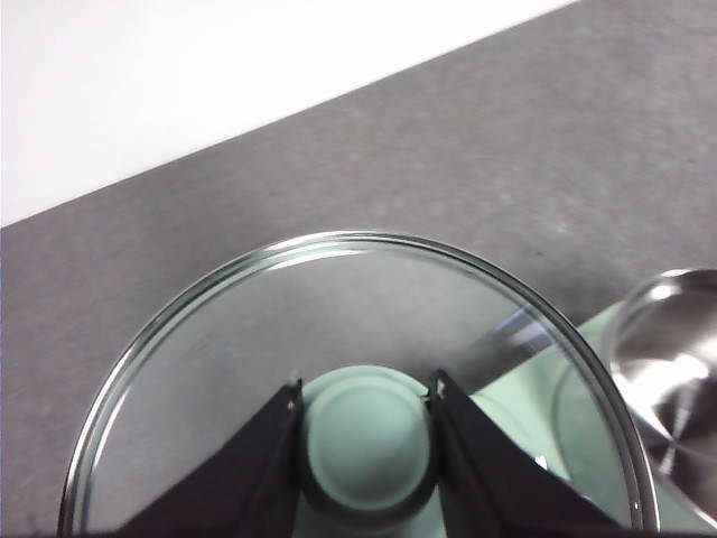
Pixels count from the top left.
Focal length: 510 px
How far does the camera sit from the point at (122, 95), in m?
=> 0.443 m, roughly.
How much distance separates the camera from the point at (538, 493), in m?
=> 0.073 m.
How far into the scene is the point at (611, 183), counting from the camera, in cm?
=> 52.8 cm or so.
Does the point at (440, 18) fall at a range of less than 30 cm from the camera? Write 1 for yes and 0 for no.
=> 0
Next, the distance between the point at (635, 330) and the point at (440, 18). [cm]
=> Somewhere around 45.1 cm.
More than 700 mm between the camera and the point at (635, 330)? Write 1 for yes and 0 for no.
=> 0
